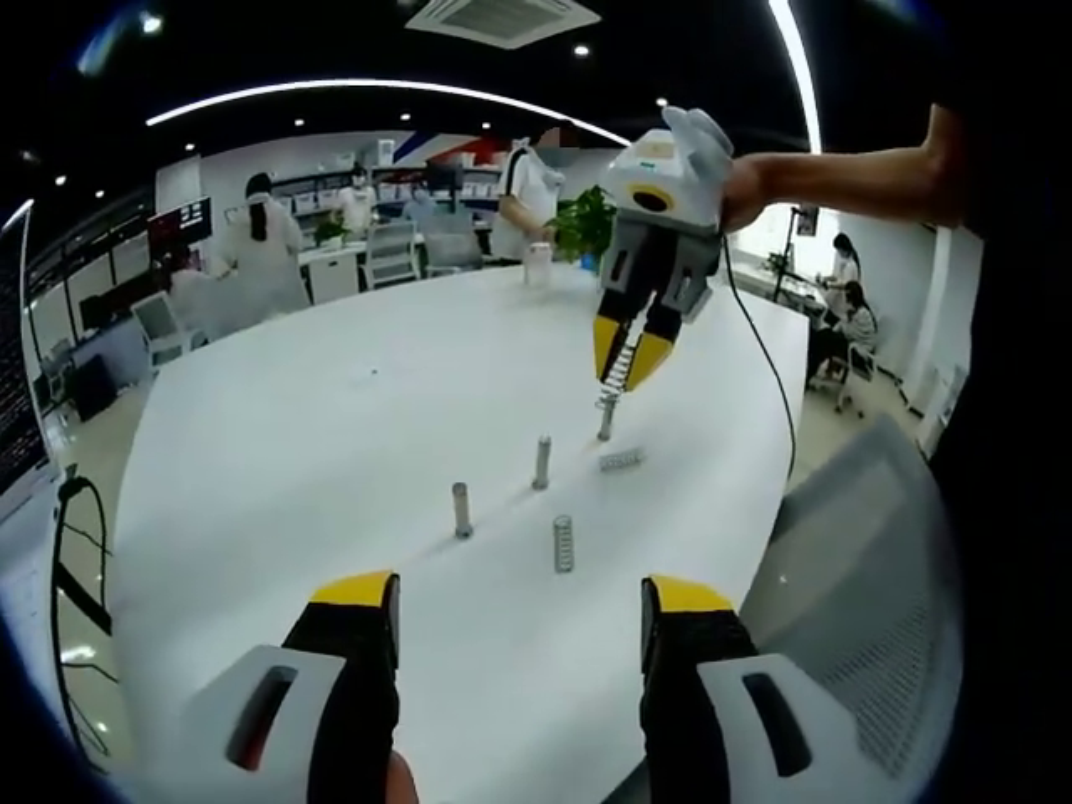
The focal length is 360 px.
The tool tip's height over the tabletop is 13.8 centimetres.
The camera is 25.1 centimetres above the tabletop.
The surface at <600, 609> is 0.0 centimetres above the tabletop.
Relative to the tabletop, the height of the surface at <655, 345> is 17.0 centimetres.
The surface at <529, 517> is 0.0 centimetres above the tabletop.
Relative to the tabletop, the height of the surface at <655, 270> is 21.7 centimetres.
